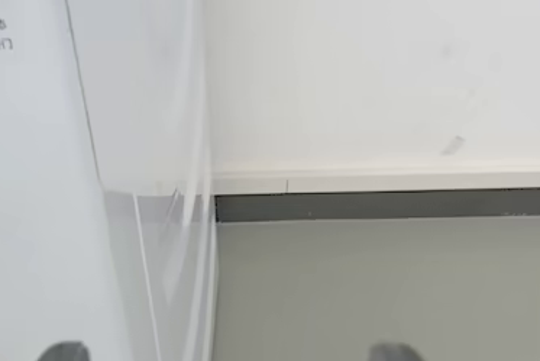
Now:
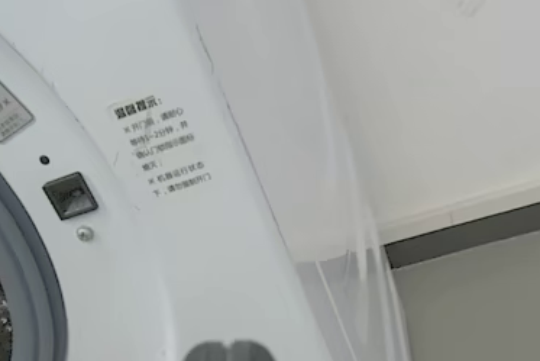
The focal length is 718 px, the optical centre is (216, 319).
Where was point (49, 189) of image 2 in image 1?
out of view
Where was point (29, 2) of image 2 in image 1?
out of view
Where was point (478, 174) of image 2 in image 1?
[323, 148]
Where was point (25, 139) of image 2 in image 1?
out of view
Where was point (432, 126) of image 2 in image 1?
[291, 84]
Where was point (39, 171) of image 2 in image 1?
out of view
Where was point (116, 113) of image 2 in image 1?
out of view
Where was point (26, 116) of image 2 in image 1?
out of view
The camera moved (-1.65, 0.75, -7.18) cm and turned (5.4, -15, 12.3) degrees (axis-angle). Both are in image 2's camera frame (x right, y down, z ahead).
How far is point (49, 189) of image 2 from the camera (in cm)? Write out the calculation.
Match in image 1: out of view, so can't triangulate
Depth by eye: about 36.6 cm
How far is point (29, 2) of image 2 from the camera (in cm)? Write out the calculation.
Match in image 1: out of view, so can't triangulate
Depth by eye: about 29.3 cm
